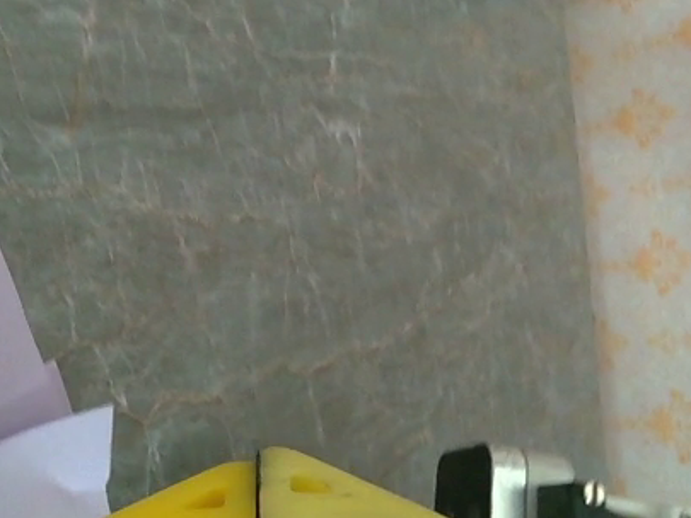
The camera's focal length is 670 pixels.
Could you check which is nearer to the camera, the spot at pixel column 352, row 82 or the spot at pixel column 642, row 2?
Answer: Out of the spot at pixel column 352, row 82 and the spot at pixel column 642, row 2, closest to the camera is the spot at pixel column 352, row 82.
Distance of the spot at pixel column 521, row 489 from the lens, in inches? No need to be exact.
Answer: The estimated depth of the spot at pixel column 521, row 489 from the camera is 7 inches.
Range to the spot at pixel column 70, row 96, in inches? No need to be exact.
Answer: The range from the camera to the spot at pixel column 70, row 96 is 7 inches.
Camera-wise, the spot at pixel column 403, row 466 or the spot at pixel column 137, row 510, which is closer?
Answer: Comparing the spot at pixel column 403, row 466 and the spot at pixel column 137, row 510, the smaller distance from the camera belongs to the spot at pixel column 137, row 510.
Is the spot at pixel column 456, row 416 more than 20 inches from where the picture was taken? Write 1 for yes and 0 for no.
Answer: 0
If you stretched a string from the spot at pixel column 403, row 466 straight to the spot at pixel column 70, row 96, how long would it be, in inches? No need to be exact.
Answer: Between the spot at pixel column 403, row 466 and the spot at pixel column 70, row 96, the distance is 8 inches.
